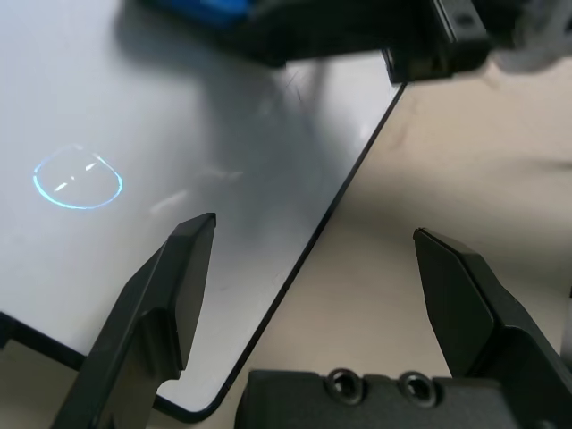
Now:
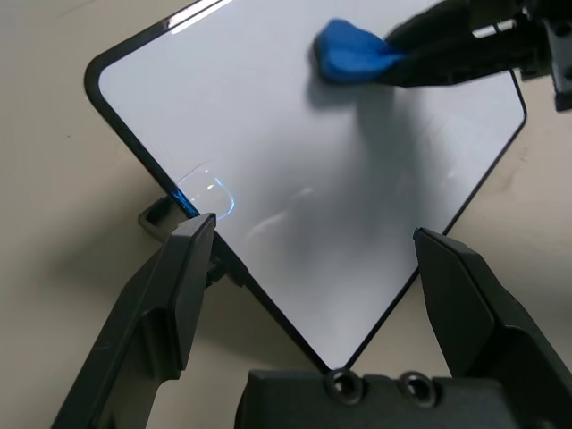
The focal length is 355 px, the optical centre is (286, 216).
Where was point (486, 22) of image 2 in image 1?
out of view
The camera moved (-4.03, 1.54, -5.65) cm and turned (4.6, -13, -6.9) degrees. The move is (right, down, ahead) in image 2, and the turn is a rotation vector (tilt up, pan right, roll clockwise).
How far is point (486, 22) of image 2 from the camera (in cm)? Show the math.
Same point in image 1: out of view, so can't triangulate
Estimated depth ≈ 17.5 cm
